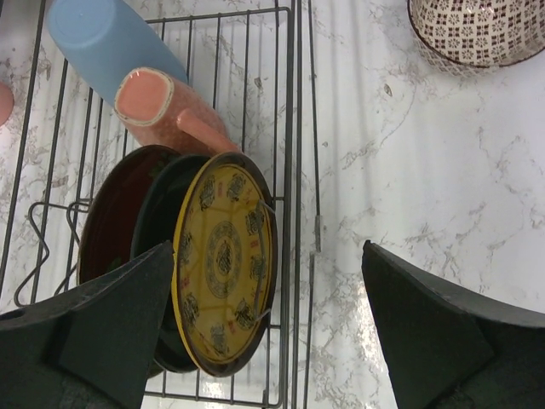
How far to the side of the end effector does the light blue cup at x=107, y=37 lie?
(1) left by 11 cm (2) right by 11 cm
1

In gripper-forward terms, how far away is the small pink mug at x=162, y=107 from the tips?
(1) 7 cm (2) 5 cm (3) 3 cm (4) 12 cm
4

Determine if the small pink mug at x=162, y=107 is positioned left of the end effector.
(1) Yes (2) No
1

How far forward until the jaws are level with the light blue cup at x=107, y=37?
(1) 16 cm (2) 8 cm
1

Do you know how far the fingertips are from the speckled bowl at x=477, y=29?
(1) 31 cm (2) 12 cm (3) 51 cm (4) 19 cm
1

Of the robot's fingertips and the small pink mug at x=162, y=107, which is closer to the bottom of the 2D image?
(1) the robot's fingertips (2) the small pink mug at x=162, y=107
1

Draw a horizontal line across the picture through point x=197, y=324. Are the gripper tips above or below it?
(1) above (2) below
1

